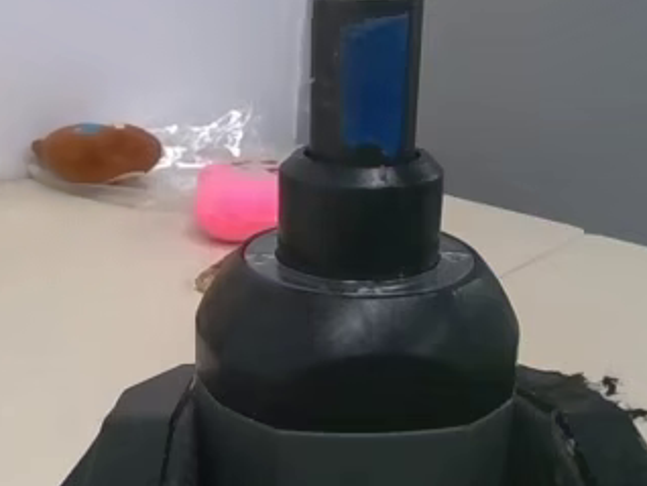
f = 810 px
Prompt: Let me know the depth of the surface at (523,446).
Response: around 81 millimetres

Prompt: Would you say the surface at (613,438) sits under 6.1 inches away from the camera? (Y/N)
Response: Y

